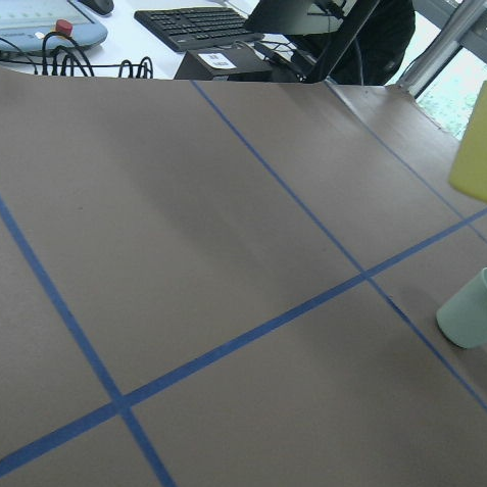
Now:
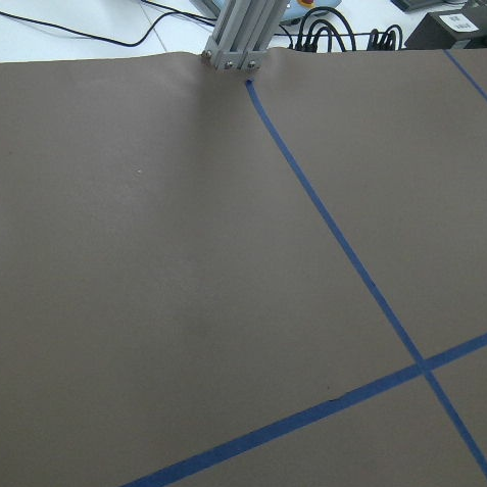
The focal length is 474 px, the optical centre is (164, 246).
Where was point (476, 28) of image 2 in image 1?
[233, 66]
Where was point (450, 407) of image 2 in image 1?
[142, 449]
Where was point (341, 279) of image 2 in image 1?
[23, 312]
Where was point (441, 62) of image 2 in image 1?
[185, 91]
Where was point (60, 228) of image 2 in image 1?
out of view
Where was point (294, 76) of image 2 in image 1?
[10, 95]
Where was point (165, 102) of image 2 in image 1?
out of view
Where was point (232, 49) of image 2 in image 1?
out of view
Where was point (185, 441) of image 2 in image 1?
out of view
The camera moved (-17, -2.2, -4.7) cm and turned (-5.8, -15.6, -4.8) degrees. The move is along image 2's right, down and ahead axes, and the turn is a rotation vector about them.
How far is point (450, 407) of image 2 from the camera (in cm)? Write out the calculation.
Match in image 1: (142, 449)
Lens distortion: small
Without the rotation = (142, 449) rotated by (5.8, 15.6, 4.8) degrees = (256, 400)
Disparity in x = 256 − 450 = -194 px
Pixels from centre = 256 − 164 = 92 px
Depth = (focal length × move right − pixels from centre × move ahead) ÷ disparity = (474 × (-17) − 92 × (-4.7)) ÷ (-194) = (-8058 − (-432.4)) ÷ (-194) = -7625.6 ÷ (-194) = 39.3 cm
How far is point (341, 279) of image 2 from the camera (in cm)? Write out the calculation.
Match in image 1: (23, 312)
Lens distortion: small
Without the rotation = (23, 312) rotated by (5.8, 15.6, 4.8) degrees = (154, 255)
Disparity in x = 154 − 341 = -187 px
Pixels from centre = 154 − 164 = -10 px
Depth = (focal length × move right − pixels from centre × move ahead) ÷ disparity = (474 × (-17) − (-10) × (-4.7)) ÷ (-187) = (-8058 − 47) ÷ (-187) = -8105 ÷ (-187) = 43.3 cm
